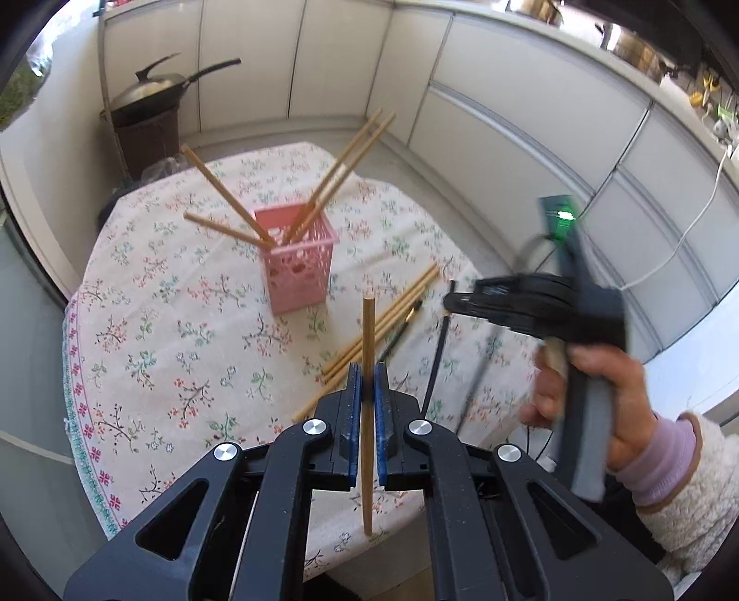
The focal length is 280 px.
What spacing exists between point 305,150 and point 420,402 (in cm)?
53.3

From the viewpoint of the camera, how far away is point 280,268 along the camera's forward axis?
260 mm

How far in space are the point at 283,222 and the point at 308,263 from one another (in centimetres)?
6.7

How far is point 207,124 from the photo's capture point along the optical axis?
883 mm

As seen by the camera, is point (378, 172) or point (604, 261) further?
point (378, 172)

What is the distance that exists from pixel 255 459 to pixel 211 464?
0.047 ft

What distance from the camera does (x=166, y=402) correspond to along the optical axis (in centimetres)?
22.7

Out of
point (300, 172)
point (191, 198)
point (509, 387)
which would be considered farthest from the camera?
point (300, 172)

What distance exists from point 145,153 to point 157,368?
0.857 m

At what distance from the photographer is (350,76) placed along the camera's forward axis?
1.004 meters

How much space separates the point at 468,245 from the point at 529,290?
31.83 inches

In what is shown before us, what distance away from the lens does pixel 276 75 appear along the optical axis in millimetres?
856

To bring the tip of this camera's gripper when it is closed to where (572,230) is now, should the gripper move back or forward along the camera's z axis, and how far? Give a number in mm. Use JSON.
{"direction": "forward", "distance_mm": 27}

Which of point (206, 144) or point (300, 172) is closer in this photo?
point (300, 172)

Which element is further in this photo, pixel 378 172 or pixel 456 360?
pixel 378 172

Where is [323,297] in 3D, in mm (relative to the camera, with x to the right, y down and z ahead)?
(-54, -6, 332)

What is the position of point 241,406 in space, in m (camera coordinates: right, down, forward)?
(-0.128, 0.103, 0.251)

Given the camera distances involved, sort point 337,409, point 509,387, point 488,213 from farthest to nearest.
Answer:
point 488,213
point 509,387
point 337,409

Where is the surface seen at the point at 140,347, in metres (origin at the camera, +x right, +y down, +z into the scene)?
(-0.267, 0.053, 0.250)

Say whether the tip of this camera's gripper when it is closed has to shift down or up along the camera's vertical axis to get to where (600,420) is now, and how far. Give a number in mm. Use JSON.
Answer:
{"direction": "down", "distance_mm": 37}

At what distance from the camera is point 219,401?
0.246 meters

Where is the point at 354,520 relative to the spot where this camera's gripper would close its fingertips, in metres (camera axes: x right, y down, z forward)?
(-0.014, 0.168, 0.078)

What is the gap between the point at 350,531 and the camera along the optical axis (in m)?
0.201

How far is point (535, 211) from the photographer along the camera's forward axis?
2.285 feet

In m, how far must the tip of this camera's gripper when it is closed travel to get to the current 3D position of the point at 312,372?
0.174

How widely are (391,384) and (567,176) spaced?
70.5cm

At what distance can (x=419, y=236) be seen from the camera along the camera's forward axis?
1.479ft
